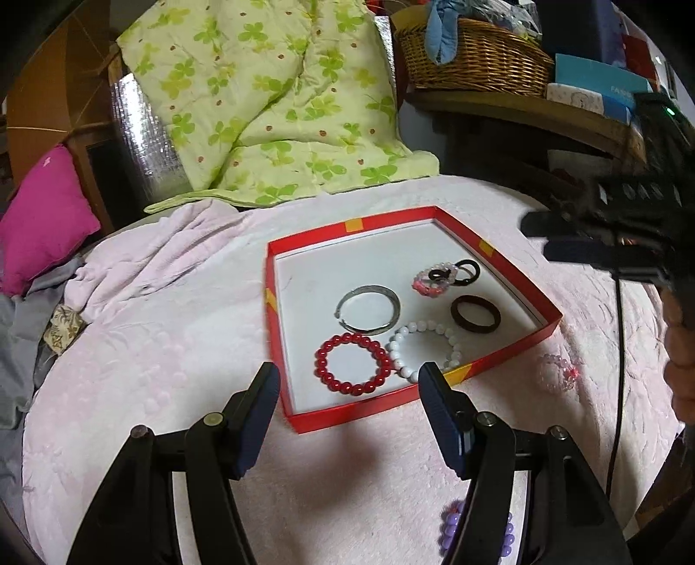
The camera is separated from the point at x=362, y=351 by 23.2 cm.
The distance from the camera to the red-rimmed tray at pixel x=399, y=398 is 18.3 cm.
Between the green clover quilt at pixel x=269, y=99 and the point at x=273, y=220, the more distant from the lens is the green clover quilt at pixel x=269, y=99.
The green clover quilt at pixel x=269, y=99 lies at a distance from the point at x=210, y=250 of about 54.6 cm.
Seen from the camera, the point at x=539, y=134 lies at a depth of 59.5 cm.
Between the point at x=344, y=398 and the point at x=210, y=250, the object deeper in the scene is the point at x=210, y=250.
